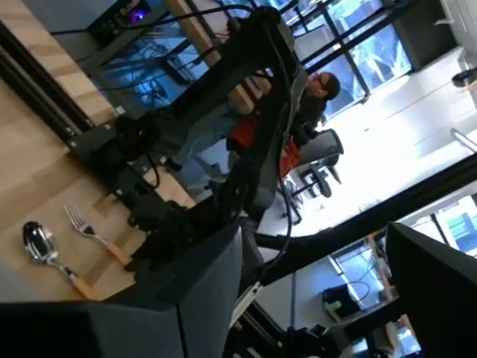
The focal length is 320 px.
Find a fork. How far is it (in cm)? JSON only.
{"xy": [80, 225], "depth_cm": 50.2}
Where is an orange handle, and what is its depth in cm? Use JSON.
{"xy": [114, 249], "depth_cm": 53.5}
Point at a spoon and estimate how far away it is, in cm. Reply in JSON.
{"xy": [39, 242], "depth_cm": 42.6}
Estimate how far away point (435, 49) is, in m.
4.327
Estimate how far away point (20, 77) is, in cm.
52.1
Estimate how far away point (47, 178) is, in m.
0.491
